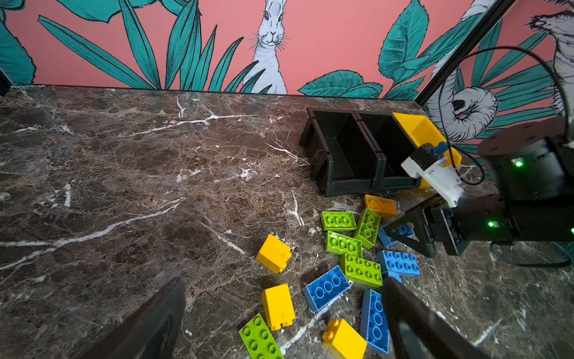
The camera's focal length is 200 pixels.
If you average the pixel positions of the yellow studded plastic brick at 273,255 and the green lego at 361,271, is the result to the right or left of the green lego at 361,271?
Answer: left
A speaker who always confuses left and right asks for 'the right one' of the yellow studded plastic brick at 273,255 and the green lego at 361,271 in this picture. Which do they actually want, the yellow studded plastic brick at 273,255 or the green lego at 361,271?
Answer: the yellow studded plastic brick
